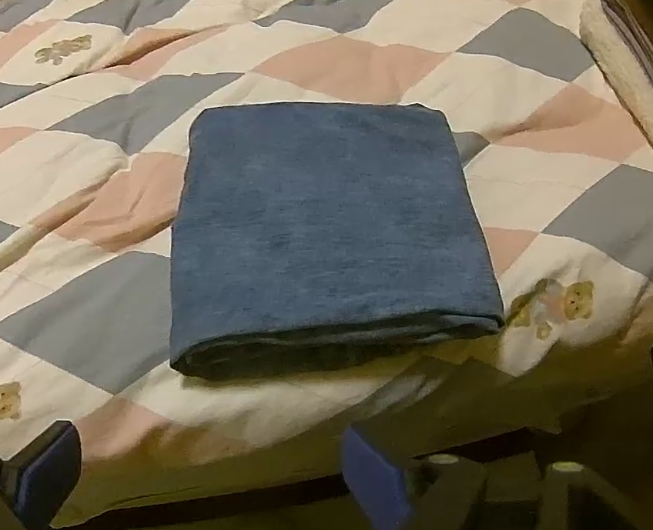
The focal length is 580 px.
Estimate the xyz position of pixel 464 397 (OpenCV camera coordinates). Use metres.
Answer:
(0.116, 0.105, 0.454)

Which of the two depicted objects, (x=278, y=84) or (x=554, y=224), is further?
(x=278, y=84)

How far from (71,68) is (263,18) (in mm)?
245

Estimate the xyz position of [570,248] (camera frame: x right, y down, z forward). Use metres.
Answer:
(0.200, -0.015, 0.439)

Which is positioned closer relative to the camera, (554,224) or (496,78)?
(554,224)

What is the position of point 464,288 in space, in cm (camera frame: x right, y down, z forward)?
(9.9, 1.6, 40.1)

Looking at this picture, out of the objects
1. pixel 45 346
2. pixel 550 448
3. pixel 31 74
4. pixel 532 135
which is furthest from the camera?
pixel 550 448

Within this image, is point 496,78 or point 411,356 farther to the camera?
point 496,78

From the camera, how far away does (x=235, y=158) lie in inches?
18.05

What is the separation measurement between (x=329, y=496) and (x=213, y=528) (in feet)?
0.64

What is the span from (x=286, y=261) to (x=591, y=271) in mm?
247

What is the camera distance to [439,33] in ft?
2.06

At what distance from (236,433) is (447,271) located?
0.651ft

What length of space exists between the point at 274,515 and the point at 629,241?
68.5 centimetres

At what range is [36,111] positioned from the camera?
587mm

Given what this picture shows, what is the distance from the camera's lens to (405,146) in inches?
18.69

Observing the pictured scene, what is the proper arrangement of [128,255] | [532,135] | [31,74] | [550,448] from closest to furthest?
[128,255] < [532,135] < [31,74] < [550,448]

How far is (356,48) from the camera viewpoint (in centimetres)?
62.0

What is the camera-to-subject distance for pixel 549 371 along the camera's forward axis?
0.46m

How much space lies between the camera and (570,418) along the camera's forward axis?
2.994 feet

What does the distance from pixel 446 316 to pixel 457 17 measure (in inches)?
16.69

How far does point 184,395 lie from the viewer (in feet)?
1.36

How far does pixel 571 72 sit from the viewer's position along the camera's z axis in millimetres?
589
